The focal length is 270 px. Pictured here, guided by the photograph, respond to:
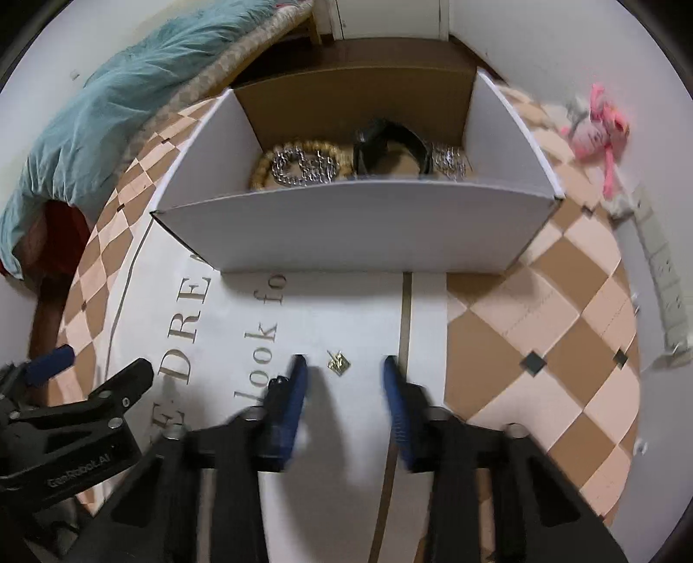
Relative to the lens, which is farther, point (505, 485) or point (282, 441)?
point (282, 441)

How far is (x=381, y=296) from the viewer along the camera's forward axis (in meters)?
0.14

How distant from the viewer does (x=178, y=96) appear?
0.37 m

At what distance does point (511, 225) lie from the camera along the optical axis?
95mm

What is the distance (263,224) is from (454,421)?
106mm

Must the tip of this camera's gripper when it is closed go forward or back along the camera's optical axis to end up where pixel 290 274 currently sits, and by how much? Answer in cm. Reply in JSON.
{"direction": "forward", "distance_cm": 2.6}

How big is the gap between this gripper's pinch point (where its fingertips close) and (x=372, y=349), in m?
0.02

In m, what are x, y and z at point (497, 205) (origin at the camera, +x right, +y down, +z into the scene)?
(0.058, -0.033, 0.085)

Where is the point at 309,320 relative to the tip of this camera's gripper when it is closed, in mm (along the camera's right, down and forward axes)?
(-20, -22, 15)

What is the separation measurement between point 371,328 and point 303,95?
0.539ft

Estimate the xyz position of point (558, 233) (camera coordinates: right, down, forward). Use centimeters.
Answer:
(15.3, -4.3, 14.1)

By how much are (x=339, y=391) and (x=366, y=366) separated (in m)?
0.02

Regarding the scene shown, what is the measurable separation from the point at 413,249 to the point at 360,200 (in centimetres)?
4.3

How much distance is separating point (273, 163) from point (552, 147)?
26.4cm

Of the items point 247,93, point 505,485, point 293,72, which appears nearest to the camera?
point 505,485

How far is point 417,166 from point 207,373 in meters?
0.20

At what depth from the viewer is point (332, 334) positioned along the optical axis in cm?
13.9

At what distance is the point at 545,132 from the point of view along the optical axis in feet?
0.60

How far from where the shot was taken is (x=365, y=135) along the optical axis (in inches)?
5.81

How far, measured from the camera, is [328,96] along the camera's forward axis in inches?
5.90

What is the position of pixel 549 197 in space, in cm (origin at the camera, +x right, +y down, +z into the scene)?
(7.8, -3.7, 7.4)

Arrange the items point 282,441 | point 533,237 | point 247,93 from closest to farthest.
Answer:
point 282,441
point 533,237
point 247,93

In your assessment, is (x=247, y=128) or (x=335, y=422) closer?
(x=335, y=422)

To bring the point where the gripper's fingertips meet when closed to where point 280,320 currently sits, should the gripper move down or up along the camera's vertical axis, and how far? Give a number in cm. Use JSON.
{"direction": "up", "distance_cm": 2.2}

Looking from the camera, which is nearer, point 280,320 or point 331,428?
point 331,428

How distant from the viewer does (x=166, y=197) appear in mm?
104

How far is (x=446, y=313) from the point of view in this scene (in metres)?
0.14
